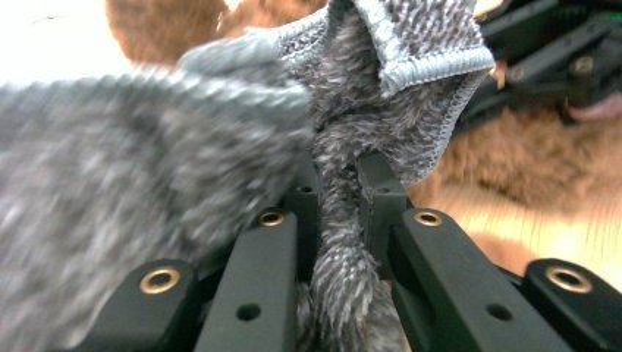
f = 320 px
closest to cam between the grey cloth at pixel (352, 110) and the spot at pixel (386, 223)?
The spot at pixel (386, 223) is the nearer one.

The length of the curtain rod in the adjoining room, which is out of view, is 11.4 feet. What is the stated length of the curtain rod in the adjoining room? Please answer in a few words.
11.4 feet

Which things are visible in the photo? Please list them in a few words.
Grey fluffy cloth, brown fuzzy material, black gripper fingers, black mechanical parts, tan surface

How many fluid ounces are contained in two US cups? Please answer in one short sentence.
Two US cups contain 16 US fluid ounces.

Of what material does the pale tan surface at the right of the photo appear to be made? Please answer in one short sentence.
The surface appears to be made of wood.

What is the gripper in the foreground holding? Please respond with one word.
Cloth

